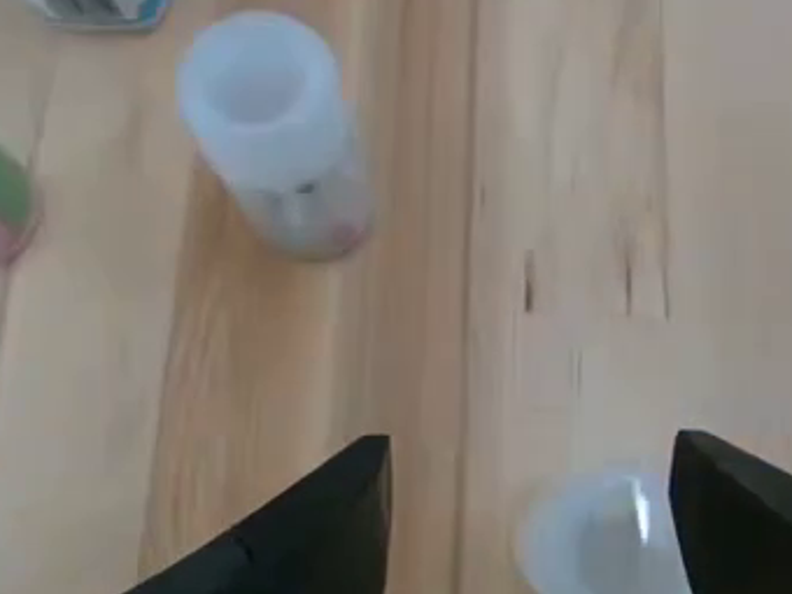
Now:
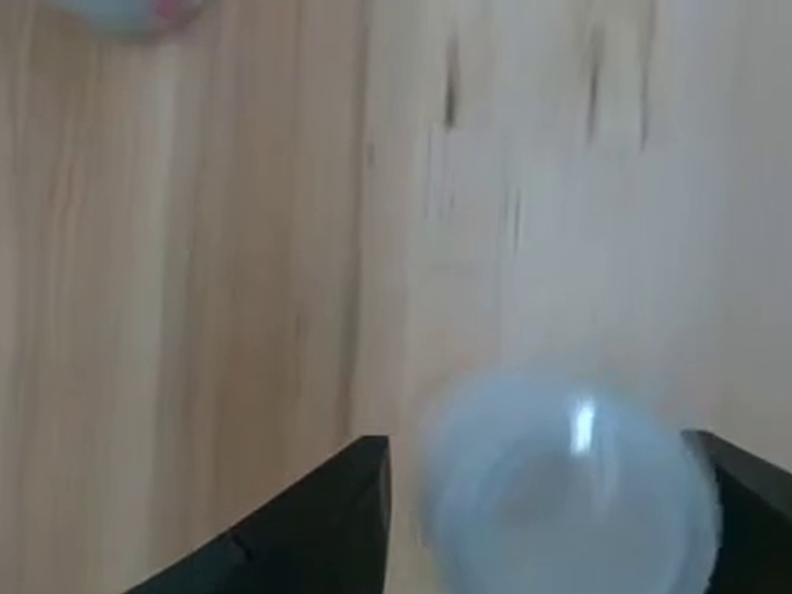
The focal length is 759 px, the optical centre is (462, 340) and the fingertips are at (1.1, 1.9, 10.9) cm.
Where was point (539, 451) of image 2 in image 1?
[595, 519]
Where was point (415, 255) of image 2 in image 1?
[507, 402]
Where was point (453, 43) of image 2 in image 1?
[529, 255]
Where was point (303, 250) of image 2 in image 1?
[428, 402]
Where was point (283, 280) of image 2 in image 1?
[413, 424]
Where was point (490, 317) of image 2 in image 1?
[564, 445]
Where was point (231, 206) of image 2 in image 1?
[377, 372]
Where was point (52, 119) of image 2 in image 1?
[258, 315]
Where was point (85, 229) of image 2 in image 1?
[277, 390]
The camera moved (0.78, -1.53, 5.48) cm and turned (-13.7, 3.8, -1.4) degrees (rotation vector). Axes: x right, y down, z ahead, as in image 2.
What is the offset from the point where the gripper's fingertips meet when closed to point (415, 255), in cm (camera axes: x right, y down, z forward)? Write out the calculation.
Match in image 1: (507, 402)
Lens distortion: small
Corrected for the turn = (507, 402) rotated by (13.7, -3.8, 1.4) degrees = (457, 220)
Parallax in x = 457 - 415 = 42 px
Pixels from centre = 457 - 462 = -5 px
Depth = (focal length * move right - pixels from centre * move ahead) / parallax = (759 * 0.78 - (-5) * 5.48) / 42 = (592.02 - (-27.4)) / 42 = 619.42 / 42 = 14.7 cm
Right of the camera = (x - centre x) * depth / focal length = (415 - 462) * 14.7 / 759 = -0.9 cm
Down from the camera = (y - centre y) * depth / focal length = (255 - 340) * 14.7 / 759 = -1.6 cm
From the fingertips = (right, down, depth) - fingertips = (-0.9, -1.6, 14.7) - (1.1, 1.9, 10.9) = (-2.0, -3.5, 3.8) cm
If I closed now, would that point be between the fingertips? no
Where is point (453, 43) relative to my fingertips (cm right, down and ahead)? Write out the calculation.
Match in image 1: (529, 255)
Lens distortion: small
Corrected for the turn = (529, 255) rotated by (13.7, -3.8, 1.4) degrees = (485, 64)
Parallax in x = 485 - 453 = 32 px
Pixels from centre = 485 - 462 = 23 px
Depth = (focal length * move right - pixels from centre * move ahead) / parallax = (759 * 0.78 - 23 * 5.48) / 32 = (592.02 - 126.04) / 32 = 465.98 / 32 = 14.6 cm
Right of the camera = (x - centre x) * depth / focal length = (453 - 462) * 14.6 / 759 = -0.2 cm
Down from the camera = (y - centre y) * depth / focal length = (43 - 340) * 14.6 / 759 = -5.7 cm
From the fingertips = (right, down, depth) - fingertips = (-0.2, -5.7, 14.6) - (1.1, 1.9, 10.9) = (-1.3, -7.6, 3.7) cm
If I closed now, would that point be between the fingertips? no
